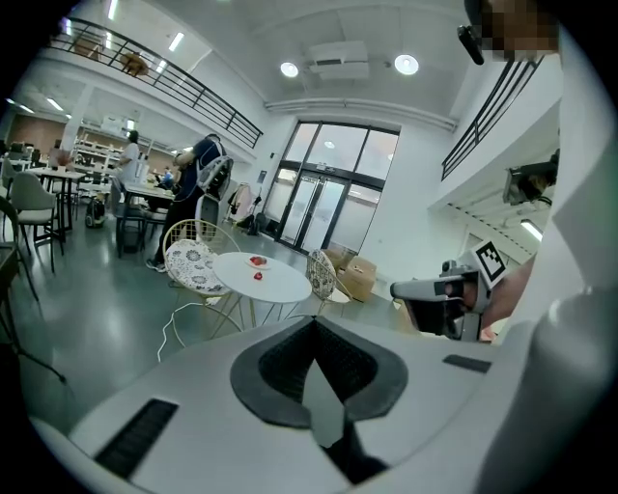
Estimate how far from the lens pixel 264,242 is. Tell me briefly. Answer: 13.5 feet from the camera.
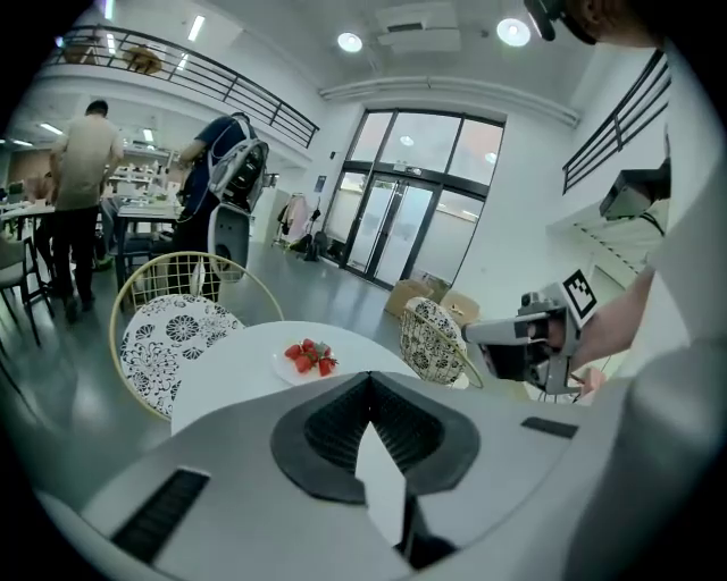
Estimate how far from the lens the strawberries @ 310,355 is. Tell me briefly. Answer: 1.1 feet from the camera.
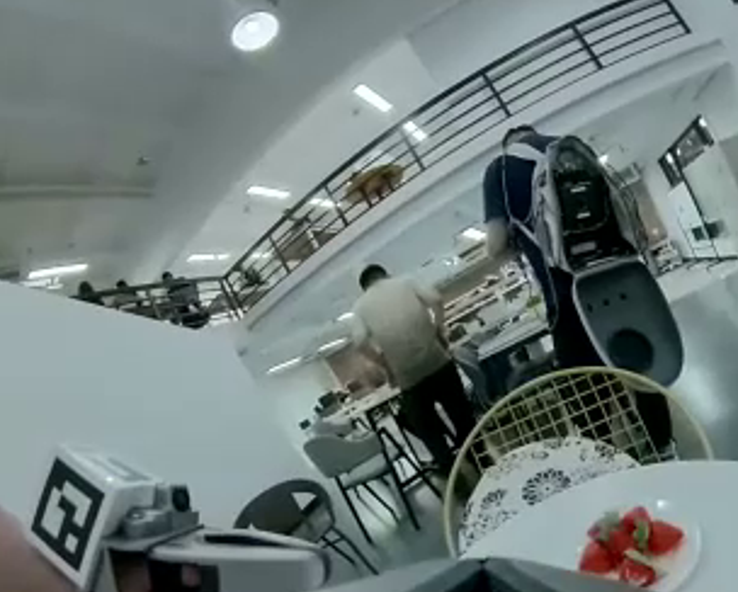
Estimate how far from the lens pixel 722,81 is. Tell me briefly. Answer: 9.7 feet from the camera.
